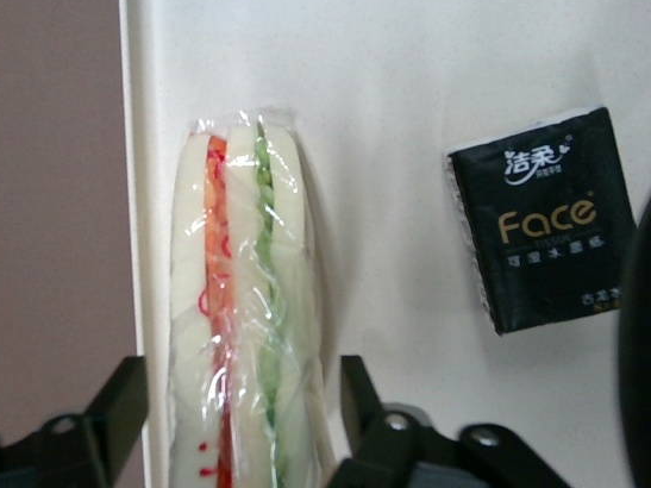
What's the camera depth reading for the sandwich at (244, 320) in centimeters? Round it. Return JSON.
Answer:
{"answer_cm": 16}
